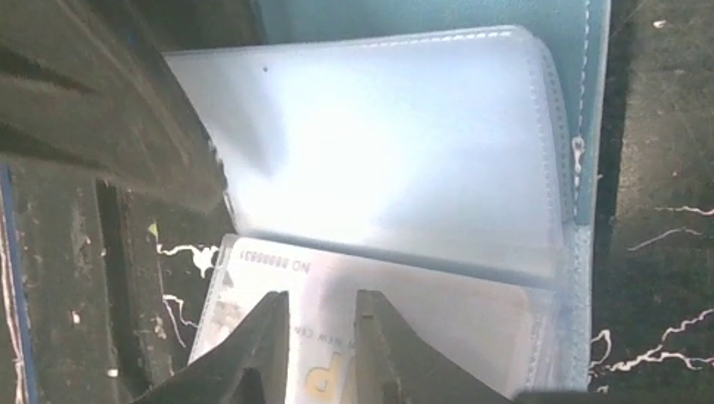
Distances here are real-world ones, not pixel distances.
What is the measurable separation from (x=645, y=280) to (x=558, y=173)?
0.102 ft

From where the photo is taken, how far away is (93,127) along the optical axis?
0.447 ft

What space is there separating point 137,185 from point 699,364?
129mm

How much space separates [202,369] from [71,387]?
208mm

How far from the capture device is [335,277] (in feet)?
0.52

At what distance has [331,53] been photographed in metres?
0.14

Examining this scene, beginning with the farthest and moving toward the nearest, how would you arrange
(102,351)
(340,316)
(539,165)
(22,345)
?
(22,345) > (102,351) > (340,316) > (539,165)

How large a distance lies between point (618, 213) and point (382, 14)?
0.07 m

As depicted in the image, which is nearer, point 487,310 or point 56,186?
point 487,310

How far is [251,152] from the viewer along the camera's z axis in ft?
0.53

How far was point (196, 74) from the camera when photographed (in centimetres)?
16.1

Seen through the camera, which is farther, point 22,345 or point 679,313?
point 22,345

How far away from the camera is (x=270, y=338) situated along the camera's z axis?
11.9cm

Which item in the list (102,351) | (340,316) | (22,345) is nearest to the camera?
(340,316)

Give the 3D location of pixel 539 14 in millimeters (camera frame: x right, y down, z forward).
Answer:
(39, -40, 140)

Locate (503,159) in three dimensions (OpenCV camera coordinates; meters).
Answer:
(0.030, -0.009, 0.135)

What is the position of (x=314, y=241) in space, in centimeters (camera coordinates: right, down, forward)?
(-1.1, 1.0, 16.7)

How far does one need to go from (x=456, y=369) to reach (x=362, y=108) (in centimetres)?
6.6

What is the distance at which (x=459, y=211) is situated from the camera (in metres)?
0.14

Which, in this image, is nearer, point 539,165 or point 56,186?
point 539,165

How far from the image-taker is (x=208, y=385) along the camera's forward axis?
8.6 centimetres

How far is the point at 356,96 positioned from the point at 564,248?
0.181ft

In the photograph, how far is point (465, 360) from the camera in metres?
0.14
